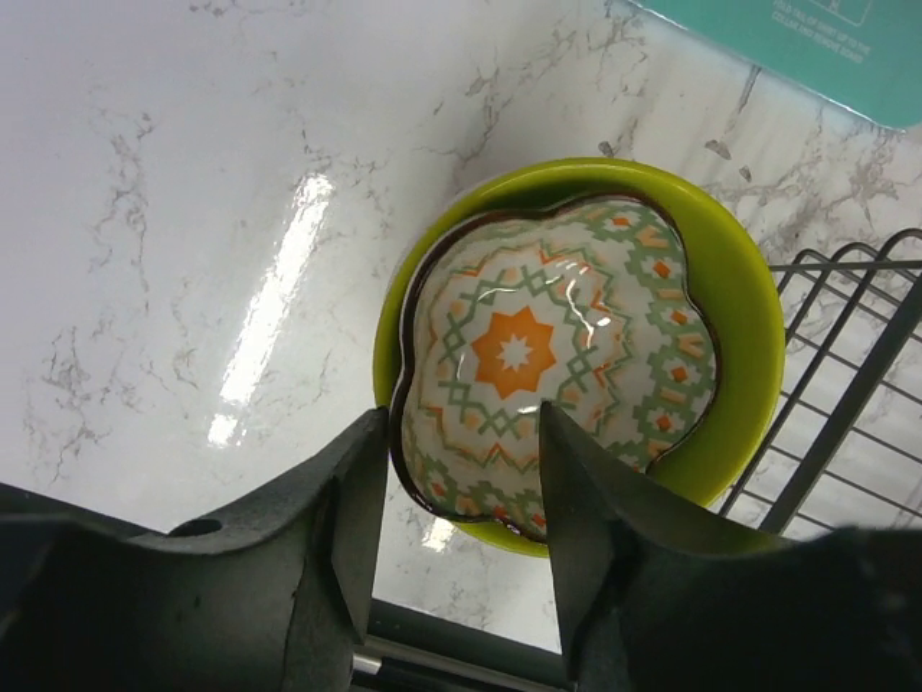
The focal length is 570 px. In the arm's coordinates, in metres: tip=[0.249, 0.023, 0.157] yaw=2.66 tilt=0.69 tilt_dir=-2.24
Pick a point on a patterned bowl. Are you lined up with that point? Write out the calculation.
Patterned bowl: at (562, 303)
Going straight down, the gripper lands at: (462, 419)
Offset right in the picture ≈ 0.024 m
Offset up in the picture ≈ 0.030 m
Picture right, in the arm's axes = (cos(yaw), sin(yaw)) = (cos(2.66), sin(2.66)) = (-0.886, 0.463)
Picture up, in the arm's axes = (-sin(yaw), cos(yaw)) = (-0.463, -0.886)
Move = offset right · picture right + offset up · picture up = 0.024 · (-0.886, 0.463) + 0.030 · (-0.463, -0.886) = (-0.035, -0.015) m
Goal = tip + move = (0.249, 0.023) + (-0.035, -0.015) = (0.214, 0.008) m
Length of the move = √((-0.035)² + (-0.015)²) = 0.038 m
Lined up (within 0.02 m)? 0.038 ≥ 0.02, so no
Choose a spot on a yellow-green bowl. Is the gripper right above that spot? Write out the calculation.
Yellow-green bowl: at (731, 284)
Going straight down, the gripper lands at: (462, 419)
Offset right in the picture ≈ 0.078 m
Offset up in the picture ≈ 0.033 m
Picture right, in the arm's axes = (cos(yaw), sin(yaw)) = (cos(2.66), sin(2.66)) = (-0.886, 0.463)
Picture up, in the arm's axes = (-sin(yaw), cos(yaw)) = (-0.463, -0.886)
Move = offset right · picture right + offset up · picture up = 0.078 · (-0.886, 0.463) + 0.033 · (-0.463, -0.886) = (-0.084, 0.007) m
Goal = tip + move = (0.249, 0.023) + (-0.084, 0.007) = (0.165, 0.030) m
Length of the move = √((-0.084)² + 0.007²) = 0.084 m
Lined up (within 0.02 m)? 0.084 ≥ 0.02, so no
